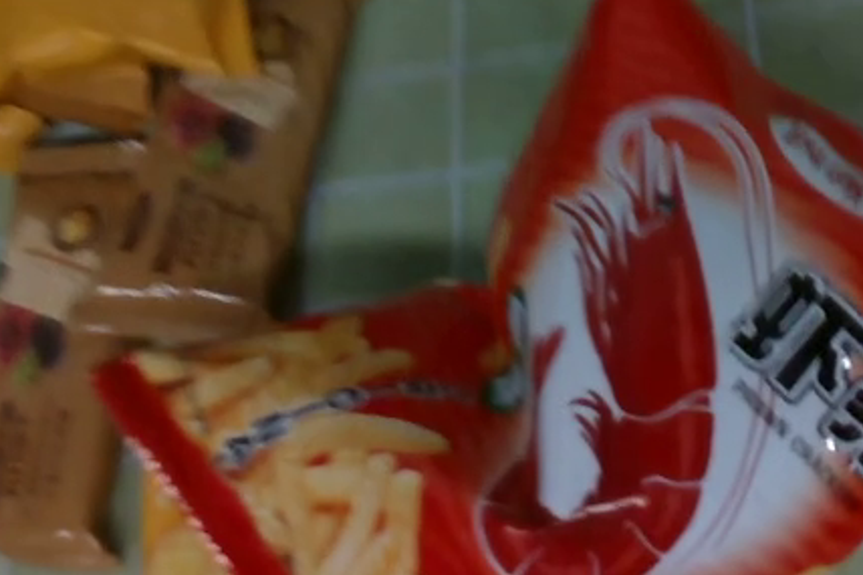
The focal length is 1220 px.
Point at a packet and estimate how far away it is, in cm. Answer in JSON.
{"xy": [35, 442], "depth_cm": 37.5}
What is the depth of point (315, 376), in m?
0.30
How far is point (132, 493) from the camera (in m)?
0.38
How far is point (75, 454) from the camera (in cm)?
36.9
